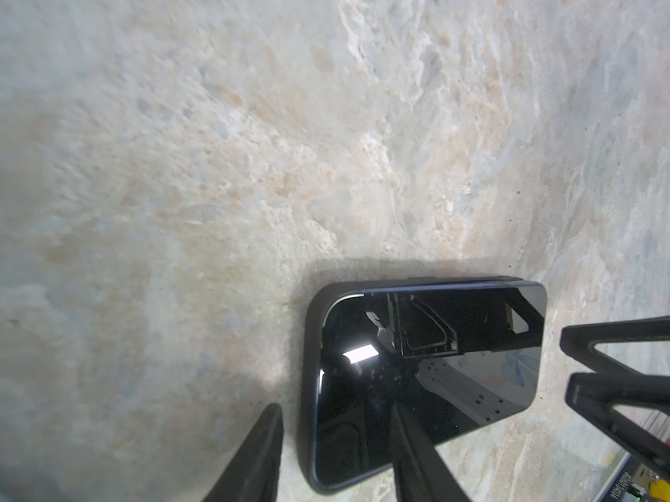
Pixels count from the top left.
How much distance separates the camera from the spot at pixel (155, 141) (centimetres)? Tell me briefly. From where the picture was taken, the spot at pixel (155, 141) is about 8.0 cm away.
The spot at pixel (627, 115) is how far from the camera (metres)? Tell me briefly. In camera coordinates, the spot at pixel (627, 115) has a depth of 0.262 m.
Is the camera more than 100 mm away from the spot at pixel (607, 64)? yes
